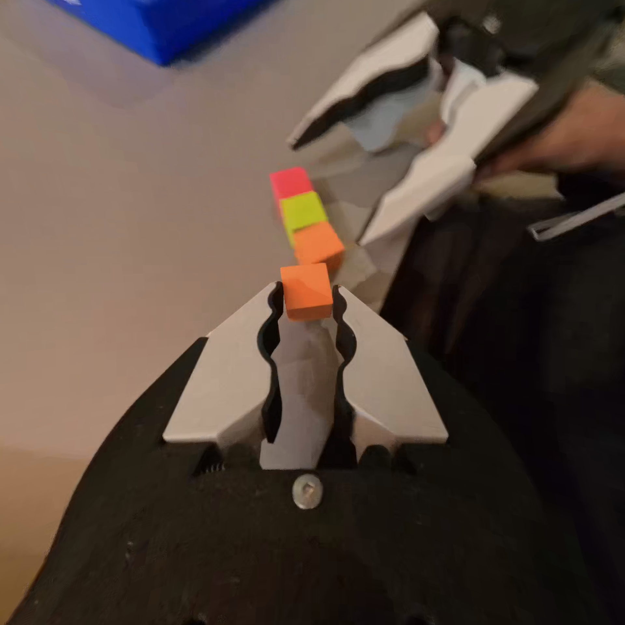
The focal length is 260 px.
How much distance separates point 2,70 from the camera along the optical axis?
0.848ft

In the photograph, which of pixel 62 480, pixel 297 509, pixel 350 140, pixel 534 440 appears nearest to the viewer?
pixel 297 509

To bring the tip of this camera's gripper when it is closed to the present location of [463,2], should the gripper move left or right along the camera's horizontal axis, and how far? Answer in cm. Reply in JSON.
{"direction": "right", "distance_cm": 7.9}

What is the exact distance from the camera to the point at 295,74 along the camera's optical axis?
0.849ft

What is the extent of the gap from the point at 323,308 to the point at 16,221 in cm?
25.6

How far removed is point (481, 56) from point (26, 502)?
1.154 feet

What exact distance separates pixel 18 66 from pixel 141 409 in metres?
0.413

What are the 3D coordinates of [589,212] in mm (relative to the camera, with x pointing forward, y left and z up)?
(166, -176, 63)

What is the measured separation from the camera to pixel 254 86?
25.3 centimetres

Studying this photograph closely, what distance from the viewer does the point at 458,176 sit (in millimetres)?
129

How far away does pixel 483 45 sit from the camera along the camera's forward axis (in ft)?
0.443

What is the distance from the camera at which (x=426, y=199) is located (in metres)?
0.136

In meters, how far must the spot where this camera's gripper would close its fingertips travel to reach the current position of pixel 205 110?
0.220

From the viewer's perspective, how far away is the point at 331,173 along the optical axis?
0.222 metres

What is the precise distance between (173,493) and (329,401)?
12.4cm

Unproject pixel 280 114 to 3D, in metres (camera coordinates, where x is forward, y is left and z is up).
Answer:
(0.242, 0.030, 0.183)

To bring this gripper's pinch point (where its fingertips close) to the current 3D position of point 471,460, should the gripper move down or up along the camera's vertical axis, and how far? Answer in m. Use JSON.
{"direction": "down", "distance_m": 0.048}

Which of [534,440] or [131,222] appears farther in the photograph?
[131,222]

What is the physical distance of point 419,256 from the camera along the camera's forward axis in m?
0.224

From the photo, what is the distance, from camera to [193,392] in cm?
7.4

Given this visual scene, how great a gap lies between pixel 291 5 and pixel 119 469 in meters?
0.445

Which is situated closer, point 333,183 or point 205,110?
point 333,183

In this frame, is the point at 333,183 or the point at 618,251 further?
the point at 333,183

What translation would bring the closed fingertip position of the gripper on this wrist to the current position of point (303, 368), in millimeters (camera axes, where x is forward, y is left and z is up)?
(20, 6, -51)

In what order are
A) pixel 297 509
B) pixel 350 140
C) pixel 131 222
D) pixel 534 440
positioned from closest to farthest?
1. pixel 297 509
2. pixel 534 440
3. pixel 131 222
4. pixel 350 140

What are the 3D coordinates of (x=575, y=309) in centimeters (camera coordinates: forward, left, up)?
(13.6, -13.6, 0.2)

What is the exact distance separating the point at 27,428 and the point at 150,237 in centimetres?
14.4
